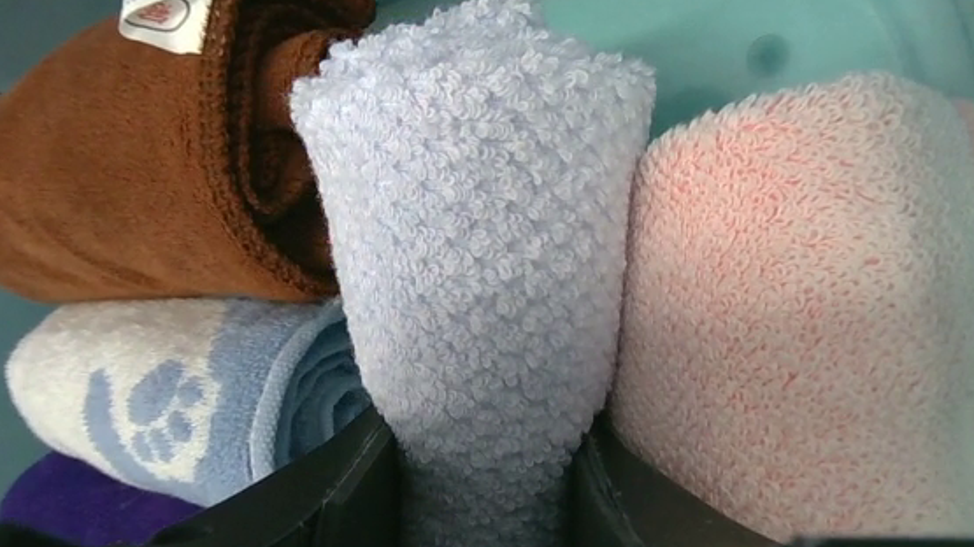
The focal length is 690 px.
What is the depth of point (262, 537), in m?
0.07
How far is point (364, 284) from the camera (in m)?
0.10
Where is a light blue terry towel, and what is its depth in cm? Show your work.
Location: (186, 398)
Endpoints: (187, 300), (187, 500)
Size in pixels = 500 - 300 = 200 px
Physical size: about 5.4 cm
Distance from the camera = focal length * physical size / size in pixels = 690 * 5.4 / 200 = 18.6 cm
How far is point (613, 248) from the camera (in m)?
0.11
